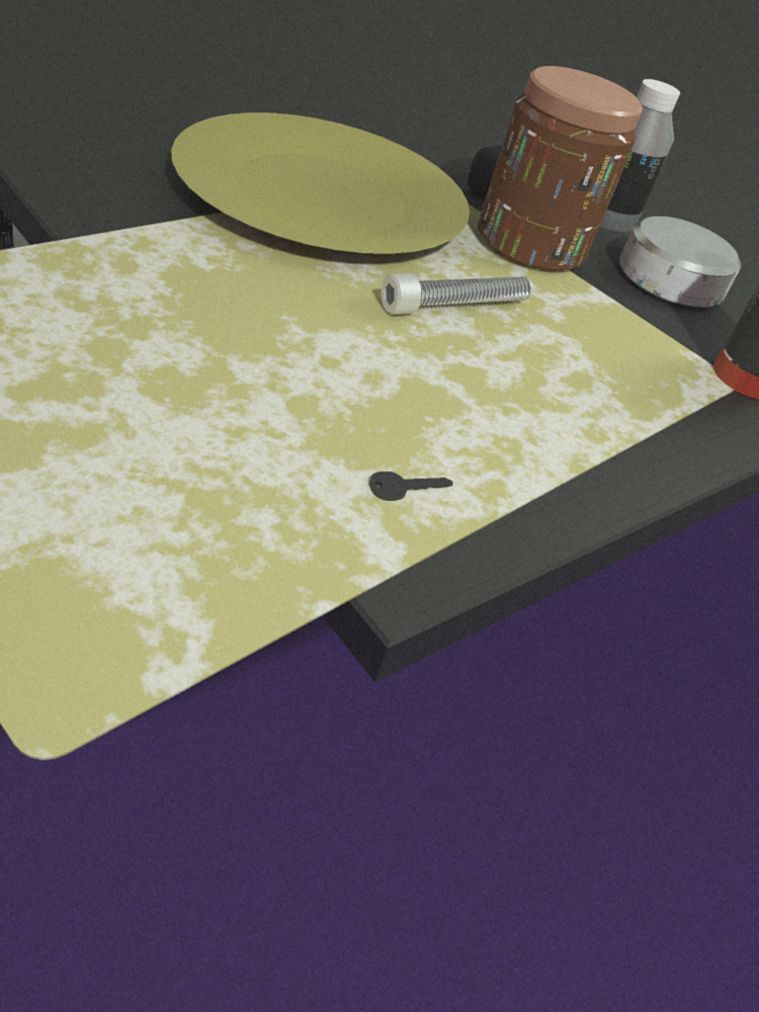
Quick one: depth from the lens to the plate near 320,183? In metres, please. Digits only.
0.675
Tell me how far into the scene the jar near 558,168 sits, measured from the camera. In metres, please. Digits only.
0.603
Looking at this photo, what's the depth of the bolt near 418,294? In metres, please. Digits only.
0.555
